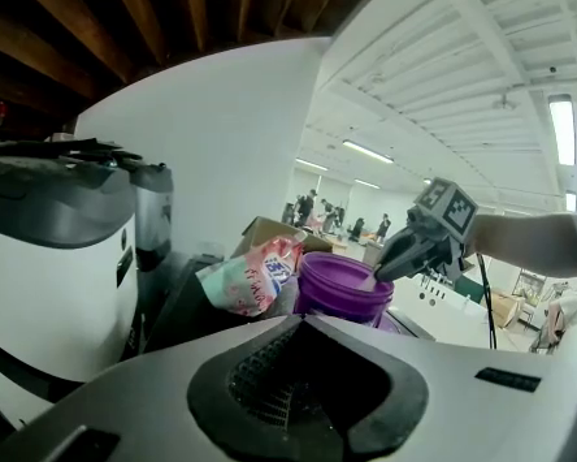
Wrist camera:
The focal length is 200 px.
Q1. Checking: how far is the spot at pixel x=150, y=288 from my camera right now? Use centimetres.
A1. It's roughly 91.5cm from the lens.

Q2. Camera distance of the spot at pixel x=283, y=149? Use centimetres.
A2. The depth is 146.2cm.

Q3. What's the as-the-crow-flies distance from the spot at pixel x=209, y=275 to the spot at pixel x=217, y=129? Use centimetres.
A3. Roughly 123.8cm.

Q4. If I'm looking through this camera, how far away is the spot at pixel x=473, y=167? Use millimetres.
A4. Maybe 2849mm.

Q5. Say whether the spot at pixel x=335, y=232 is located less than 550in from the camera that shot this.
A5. yes

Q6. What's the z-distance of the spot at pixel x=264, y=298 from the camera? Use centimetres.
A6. 41.6cm or so.

